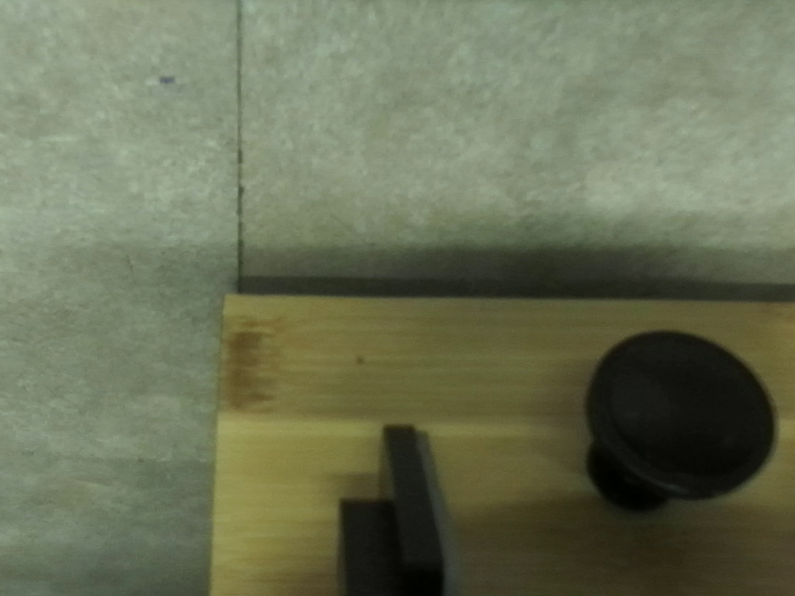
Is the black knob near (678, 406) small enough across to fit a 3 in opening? yes
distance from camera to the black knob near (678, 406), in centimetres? 16.3 cm.
